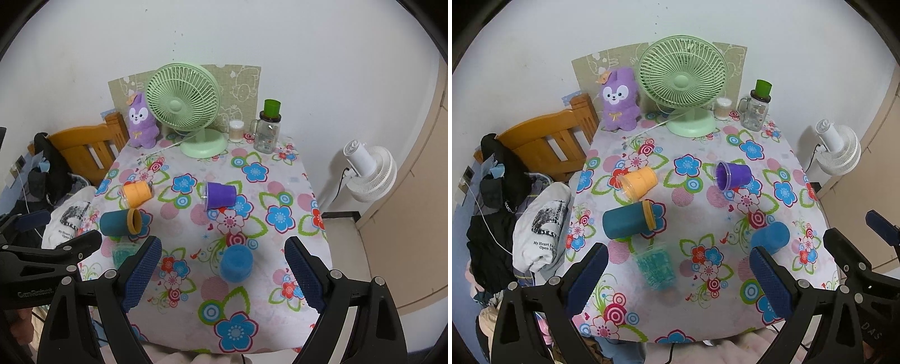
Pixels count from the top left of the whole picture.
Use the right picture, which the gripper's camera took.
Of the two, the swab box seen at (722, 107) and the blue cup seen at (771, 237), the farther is the swab box.
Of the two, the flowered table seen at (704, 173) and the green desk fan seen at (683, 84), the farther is the flowered table.
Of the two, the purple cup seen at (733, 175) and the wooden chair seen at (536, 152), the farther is the wooden chair.
